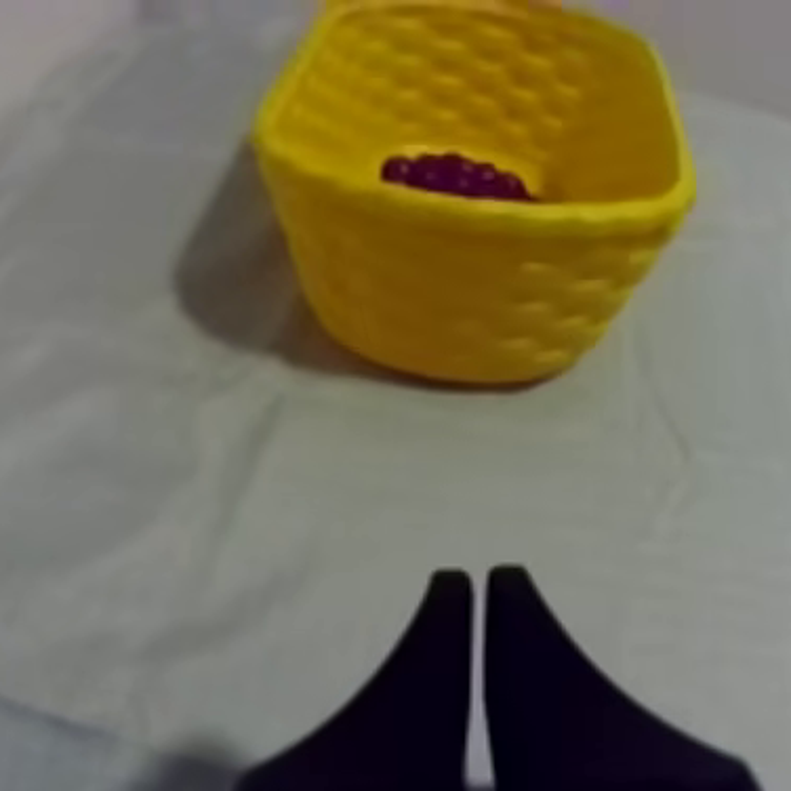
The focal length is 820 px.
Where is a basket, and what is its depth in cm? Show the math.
Pixel: (468, 289)
Opposite edges: (270, 192), (693, 192)
Size in pixels = 693 - 270 = 423 px
True size: about 17.9 cm
Depth = focal length * true size / size in pixels = 820 * 17.9 / 423 = 34.7 cm
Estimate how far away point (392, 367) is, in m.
0.39
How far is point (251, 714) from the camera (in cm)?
27.6
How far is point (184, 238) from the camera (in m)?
0.45
